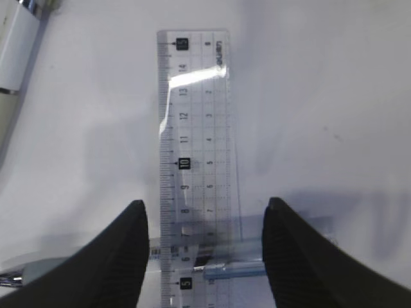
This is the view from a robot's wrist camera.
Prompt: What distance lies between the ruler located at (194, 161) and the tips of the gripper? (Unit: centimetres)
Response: 2.3 centimetres

